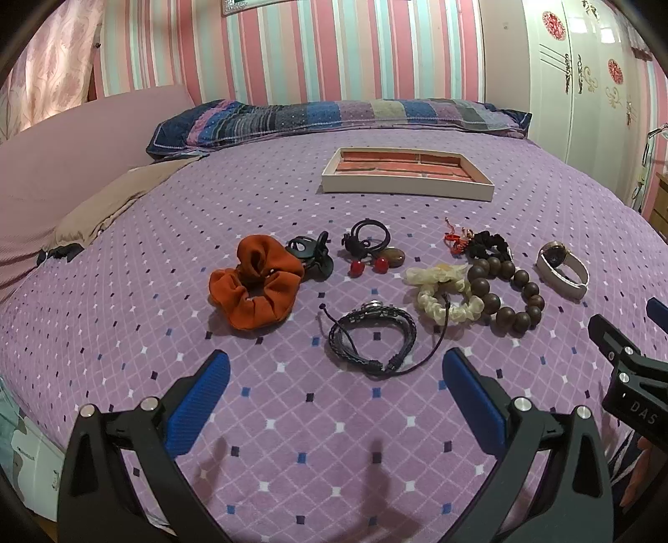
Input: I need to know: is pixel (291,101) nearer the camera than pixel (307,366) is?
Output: No.
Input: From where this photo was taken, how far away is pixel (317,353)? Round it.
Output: Roughly 8 inches.
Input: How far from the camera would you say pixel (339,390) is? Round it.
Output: Pixel (339,390) sits about 7 inches away.
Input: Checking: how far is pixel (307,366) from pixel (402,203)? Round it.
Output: Roughly 13 inches.
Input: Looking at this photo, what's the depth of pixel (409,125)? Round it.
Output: It's roughly 43 inches from the lens.
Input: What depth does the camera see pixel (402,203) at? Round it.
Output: The depth is 16 inches.
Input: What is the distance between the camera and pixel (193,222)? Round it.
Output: 17 inches.
